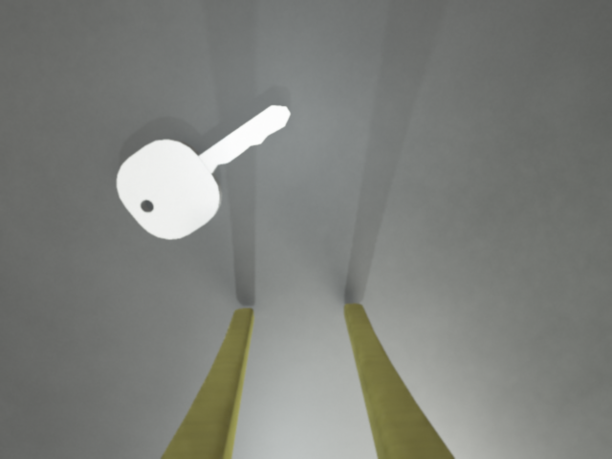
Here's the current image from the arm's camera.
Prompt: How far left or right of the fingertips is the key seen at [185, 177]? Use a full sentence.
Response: With respect to the gripper tips, the lateral displacement of the key seen at [185, 177] is 0.03 metres left.

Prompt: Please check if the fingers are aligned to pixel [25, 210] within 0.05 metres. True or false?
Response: False.

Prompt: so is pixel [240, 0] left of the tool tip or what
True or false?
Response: True.

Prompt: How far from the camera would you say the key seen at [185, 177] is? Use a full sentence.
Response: The depth of the key seen at [185, 177] is 0.09 metres.

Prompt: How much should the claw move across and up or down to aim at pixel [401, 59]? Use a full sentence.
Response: Relative to where the gripper currently aims, pixel [401, 59] lies 0.03 metres right and 0.08 metres up.

